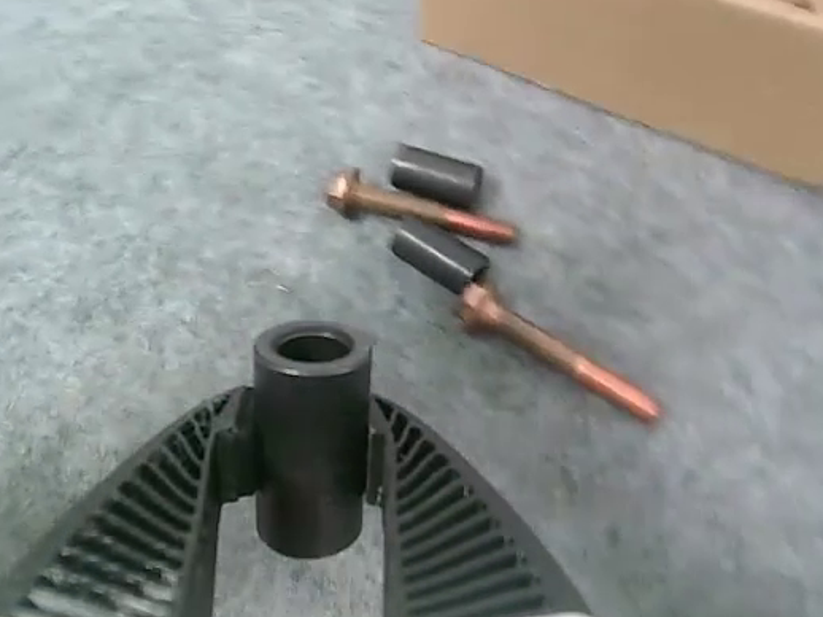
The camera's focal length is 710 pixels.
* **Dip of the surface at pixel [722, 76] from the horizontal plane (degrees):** 90
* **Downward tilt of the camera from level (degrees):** 61
